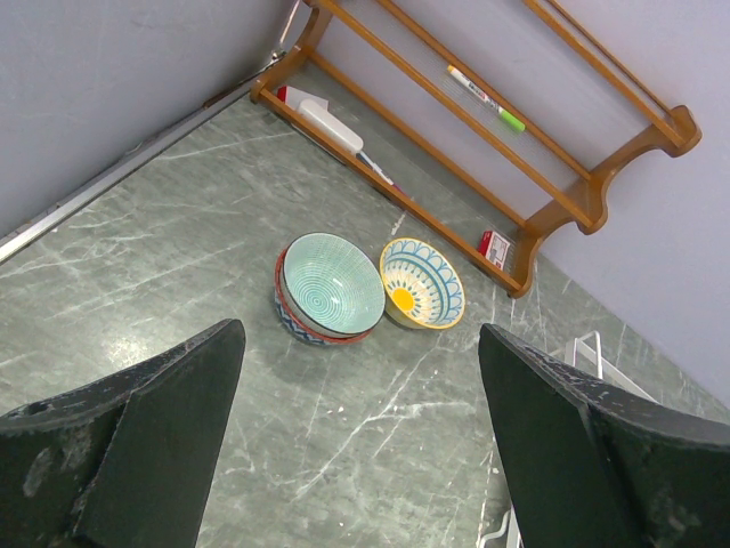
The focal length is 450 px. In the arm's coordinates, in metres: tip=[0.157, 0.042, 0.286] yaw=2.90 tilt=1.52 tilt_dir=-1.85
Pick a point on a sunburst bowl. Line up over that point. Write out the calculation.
Sunburst bowl: at (424, 288)
Where the gripper would land: (173, 484)
Error right in the image ≈ 0.243 m
Error up in the image ≈ 0.260 m
Image right, in the arm's axes = (cos(yaw), sin(yaw)) = (cos(2.90), sin(2.90)) = (-0.971, 0.239)
Image up, in the arm's axes = (-sin(yaw), cos(yaw)) = (-0.239, -0.971)
Move = error right × image right + error up × image up = 0.243 × (-0.971, 0.239) + 0.260 × (-0.239, -0.971) = (-0.298, -0.194) m
Target = tip + move = (0.157, 0.042) + (-0.298, -0.194) = (-0.141, -0.152) m
Distance to move = √((-0.298)² + (-0.194)²) = 0.356 m
Already lined up (within 0.02 m)? 0.356 ≥ 0.02, so no
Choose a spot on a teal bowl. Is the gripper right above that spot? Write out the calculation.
Teal bowl: at (333, 282)
Where the gripper would land: (173, 484)
Error right in the image ≈ 0.100 m
Error up in the image ≈ 0.198 m
Image right, in the arm's axes = (cos(yaw), sin(yaw)) = (cos(2.90), sin(2.90)) = (-0.971, 0.239)
Image up, in the arm's axes = (-sin(yaw), cos(yaw)) = (-0.239, -0.971)
Move = error right × image right + error up × image up = 0.100 × (-0.971, 0.239) + 0.198 × (-0.239, -0.971) = (-0.144, -0.168) m
Target = tip + move = (0.157, 0.042) + (-0.144, -0.168) = (0.013, -0.126) m
Distance to move = √((-0.144)² + (-0.168)²) = 0.221 m
Lined up (within 0.02 m)? 0.221 ≥ 0.02, so no
